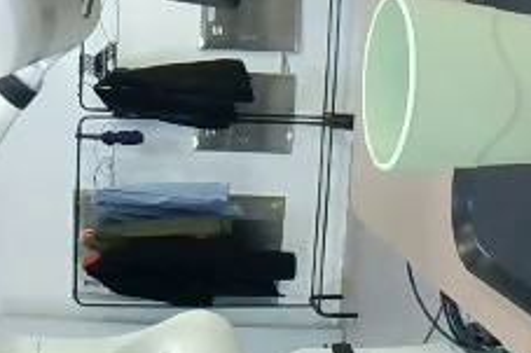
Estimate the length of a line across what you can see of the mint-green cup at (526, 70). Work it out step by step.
Physical span ≈ 7.2 cm
Endpoints: (526, 15), (526, 162)
Apparent span = 162 - 15 = 147 px
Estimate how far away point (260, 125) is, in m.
4.053
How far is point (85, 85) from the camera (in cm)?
409.3
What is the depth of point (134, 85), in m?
3.922
